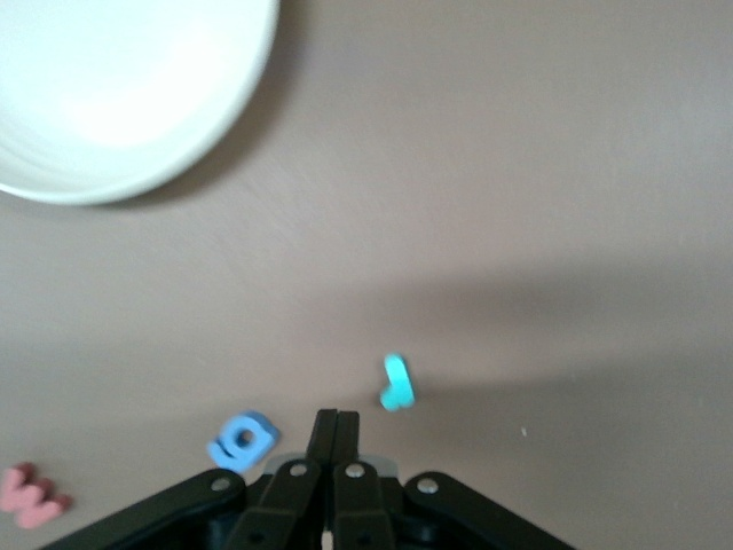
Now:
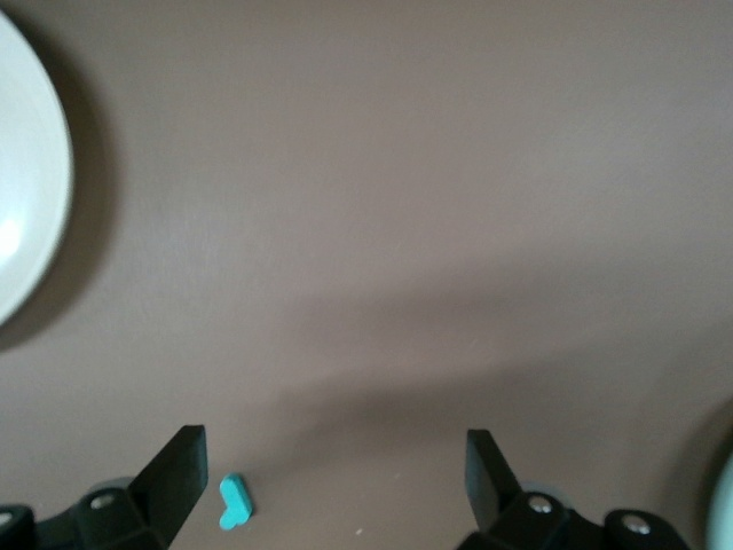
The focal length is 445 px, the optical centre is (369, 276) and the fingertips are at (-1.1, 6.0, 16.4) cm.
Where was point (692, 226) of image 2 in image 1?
out of view
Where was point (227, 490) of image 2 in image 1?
[391, 366]
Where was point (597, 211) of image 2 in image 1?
out of view
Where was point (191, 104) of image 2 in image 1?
out of view
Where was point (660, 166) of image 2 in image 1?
out of view
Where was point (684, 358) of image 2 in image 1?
out of view
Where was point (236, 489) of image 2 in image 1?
[401, 368]
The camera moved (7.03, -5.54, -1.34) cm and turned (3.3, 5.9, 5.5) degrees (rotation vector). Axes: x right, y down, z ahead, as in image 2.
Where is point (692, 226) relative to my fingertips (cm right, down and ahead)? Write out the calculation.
Match in image 1: out of view, so can't triangulate
Depth ≈ 25.2 cm
Right of the camera ≈ 18.5 cm
Down from the camera ≈ -2.9 cm
Offset = (right, down, depth) - fingertips = (18.5, -2.9, 25.2) - (-1.1, 6.0, 16.4) = (19.6, -8.9, 8.8) cm
Between the fingers? no
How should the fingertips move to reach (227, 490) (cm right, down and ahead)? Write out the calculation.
Match in image 1: (391, 366)
Lens distortion: small
With the camera's turn undone = (391, 366) rotated by (-3.3, -5.9, -5.5) degrees = (355, 393)
Parallax in x = 355 - 227 = 128 px
Pixels from centre = 355 - 369 = -14 px
Depth = (focal length * move right - pixels from centre * move ahead) / parallax = (445 * 7.03 - (-14) * (-1.34)) / 128 = (3128.35 - 18.76) / 128 = 3109.59 / 128 = 24.3 cm
Right of the camera = (x - centre x) * depth / focal length = (227 - 369) * 24.3 / 445 = -7.8 cm
Down from the camera = (y - centre y) * depth / focal length = (490 - 276) * 24.3 / 445 = 11.7 cm
Offset = (right, down, depth) - fingertips = (-7.8, 11.7, 24.3) - (-1.1, 6.0, 16.4) = (-6.7, 5.7, 7.9) cm
Between the fingers? no
